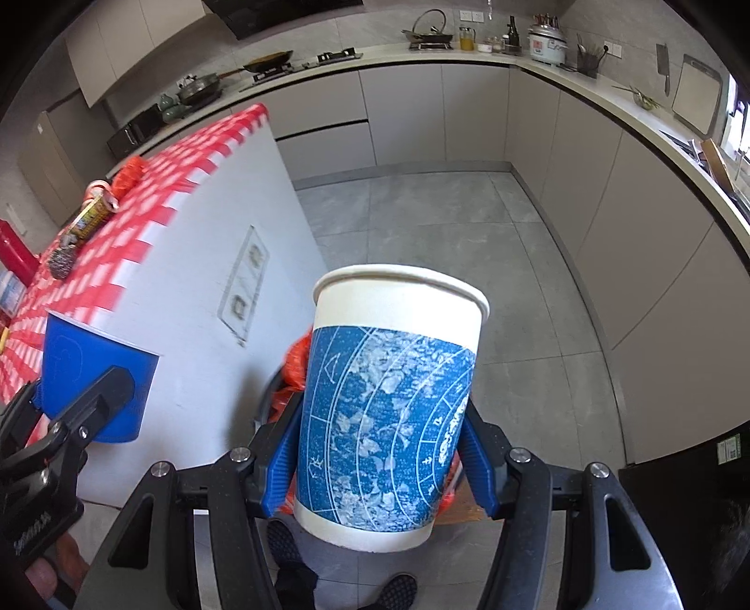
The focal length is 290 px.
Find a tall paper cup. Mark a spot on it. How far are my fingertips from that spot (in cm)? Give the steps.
Where the fingertips would meet: at (380, 402), depth ≈ 12.9 cm
Tall paper cup: at (394, 331), depth ≈ 7.9 cm
Ahead = object depth - fingertip depth = 7.9 - 12.9 = -5.0 cm
Right of the fingertips ≈ 0.3 cm
Down from the fingertips ≈ -3.4 cm
Straight-line distance = sqrt(ahead^2 + right^2 + down^2) = sqrt((-5.0)^2 + 0.3^2 + (-3.4)^2) = 6.1 cm
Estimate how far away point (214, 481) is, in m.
0.060
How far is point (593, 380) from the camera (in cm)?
87.9
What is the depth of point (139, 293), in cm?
20.9
